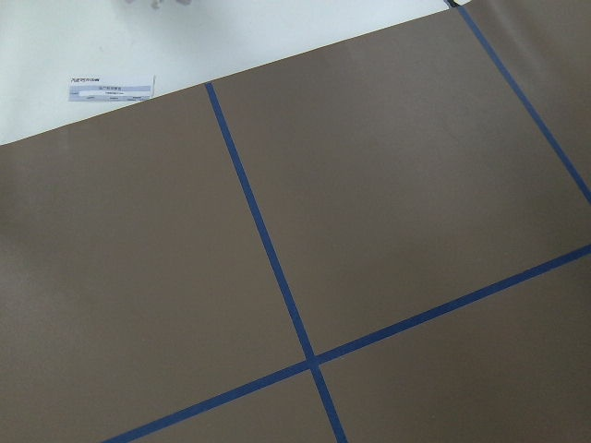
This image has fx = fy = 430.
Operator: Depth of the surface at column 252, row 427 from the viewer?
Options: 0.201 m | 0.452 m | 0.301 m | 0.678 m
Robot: 0.452 m
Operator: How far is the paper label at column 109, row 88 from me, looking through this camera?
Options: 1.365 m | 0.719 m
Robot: 0.719 m
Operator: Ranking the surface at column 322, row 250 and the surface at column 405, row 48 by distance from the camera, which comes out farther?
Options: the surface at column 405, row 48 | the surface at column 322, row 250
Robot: the surface at column 405, row 48
